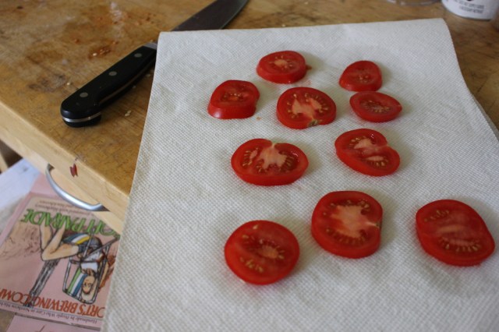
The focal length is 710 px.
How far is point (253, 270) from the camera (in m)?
0.48
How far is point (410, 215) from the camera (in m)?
0.52
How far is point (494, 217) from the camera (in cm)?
51.8
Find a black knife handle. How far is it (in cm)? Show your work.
Location: (107, 87)
Edge pixels: (64, 121), (155, 47)
Apparent size = √((155 - 64)² + (121 - 47)²) = 117 px
True size ≈ 10.2 cm
Depth = focal length × true size / apparent size = 710 × 10.2 / 117 = 61.9 cm
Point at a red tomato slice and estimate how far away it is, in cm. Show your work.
Location: (454, 233)
Edge pixels: (417, 212), (490, 254)
Apparent size = √((490 - 417)² + (254 - 212)²) = 84 px
True size ≈ 6.0 cm
Depth = focal length × true size / apparent size = 710 × 6.0 / 84 = 50.7 cm
